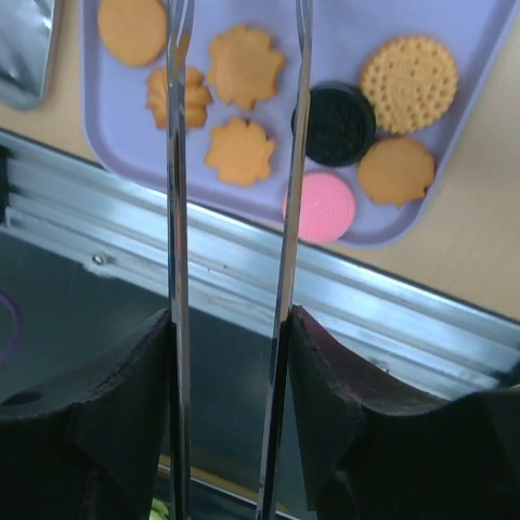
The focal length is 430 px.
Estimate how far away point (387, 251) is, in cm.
28.0
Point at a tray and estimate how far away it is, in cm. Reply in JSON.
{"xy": [351, 27], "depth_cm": 22.0}
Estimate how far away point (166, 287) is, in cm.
34.5
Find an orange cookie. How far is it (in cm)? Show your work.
Position in the image: (246, 65)
Edge pixels: (233, 101), (254, 29)
Apparent span = √((254 − 233)² + (101 − 29)²) = 75 px
Real span ≈ 3.8 cm
Distance from the camera = focal length × real span ÷ apparent span = 430 × 3.8 ÷ 75 = 21.8 cm
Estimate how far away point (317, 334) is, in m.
0.114
